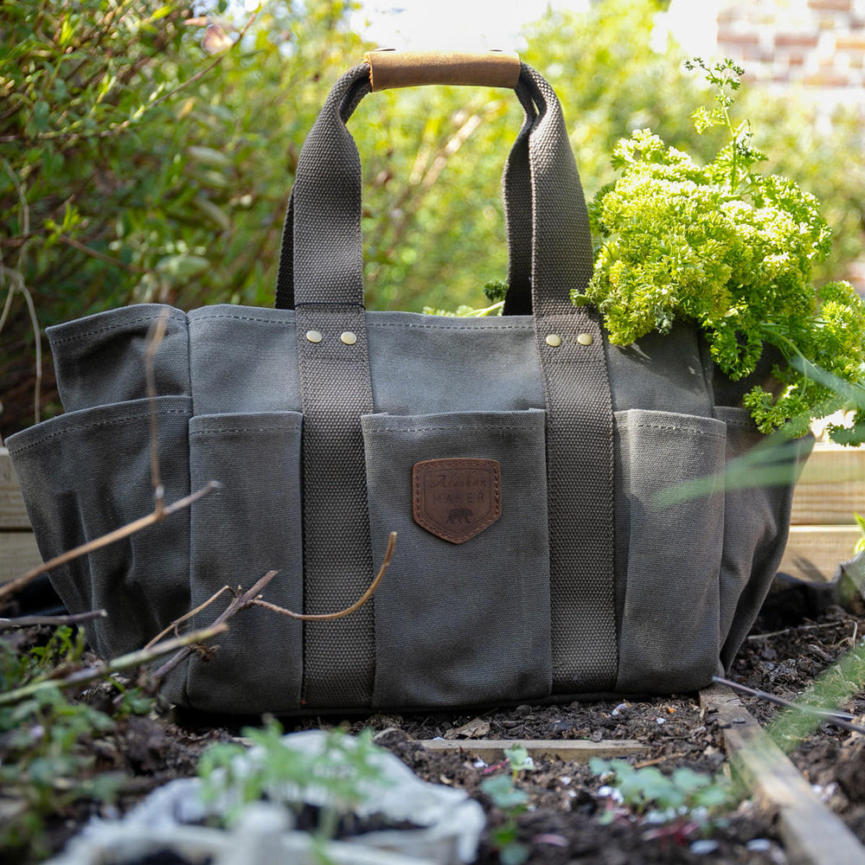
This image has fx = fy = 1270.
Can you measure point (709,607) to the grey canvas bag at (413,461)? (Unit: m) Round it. Around 0.24 m, point to point.
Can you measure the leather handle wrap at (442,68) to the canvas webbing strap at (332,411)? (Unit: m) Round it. Around 0.28 m, point to point.
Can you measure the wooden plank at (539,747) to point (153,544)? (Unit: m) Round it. Around 0.28 m, point to point.
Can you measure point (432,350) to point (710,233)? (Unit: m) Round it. Around 0.21 m, point to point.
